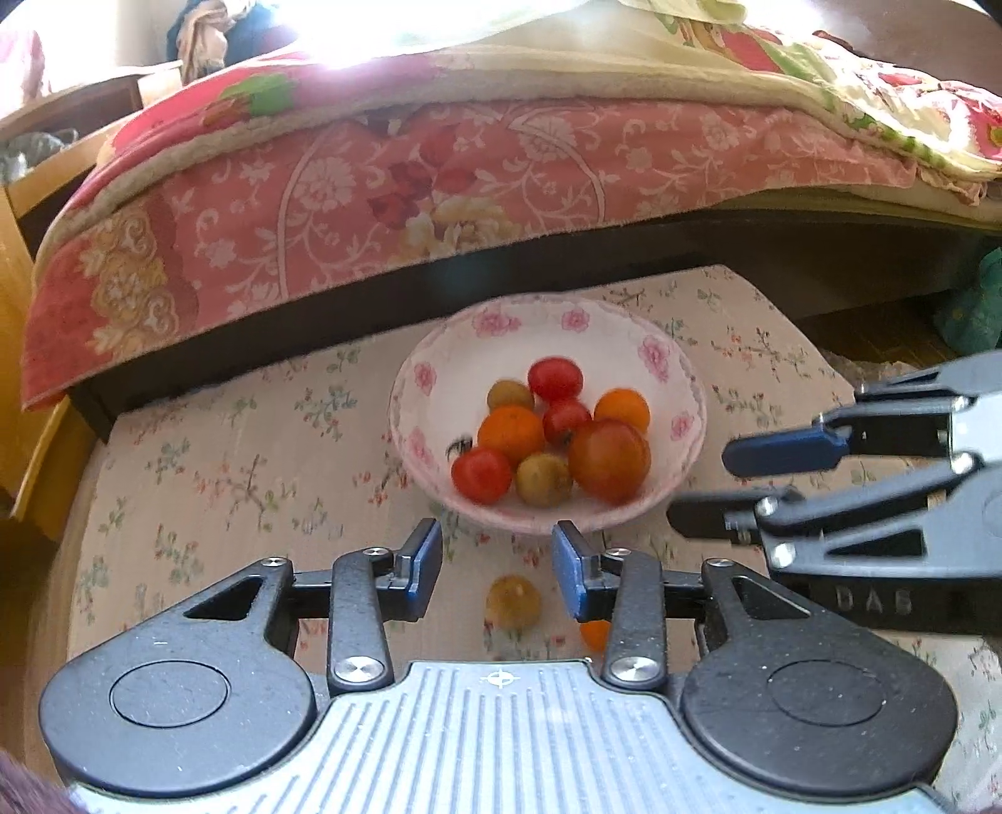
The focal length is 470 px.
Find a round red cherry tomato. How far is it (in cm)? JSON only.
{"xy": [555, 377], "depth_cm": 26.8}
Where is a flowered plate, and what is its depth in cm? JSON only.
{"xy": [492, 340], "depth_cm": 31.7}
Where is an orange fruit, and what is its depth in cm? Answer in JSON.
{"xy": [513, 431], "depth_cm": 24.2}
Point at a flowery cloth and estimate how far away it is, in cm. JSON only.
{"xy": [280, 459], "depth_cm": 27.9}
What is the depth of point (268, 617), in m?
0.072
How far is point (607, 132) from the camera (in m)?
0.299
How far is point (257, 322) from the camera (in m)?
0.311
